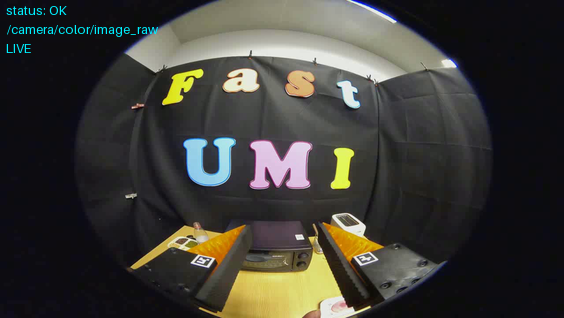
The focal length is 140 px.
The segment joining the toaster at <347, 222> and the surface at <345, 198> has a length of 0.337m.
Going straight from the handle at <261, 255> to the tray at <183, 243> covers 0.527m.
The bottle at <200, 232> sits 0.469m from the camera.
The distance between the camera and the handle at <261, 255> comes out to 0.393m.
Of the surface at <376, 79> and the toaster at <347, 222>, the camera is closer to the toaster at <347, 222>.
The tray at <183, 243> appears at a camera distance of 0.527m.
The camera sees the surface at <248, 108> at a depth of 0.791m.
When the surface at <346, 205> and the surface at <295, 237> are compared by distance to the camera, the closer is the surface at <295, 237>.
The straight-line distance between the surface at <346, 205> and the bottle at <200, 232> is 0.935m.
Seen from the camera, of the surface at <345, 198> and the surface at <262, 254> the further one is the surface at <345, 198>.
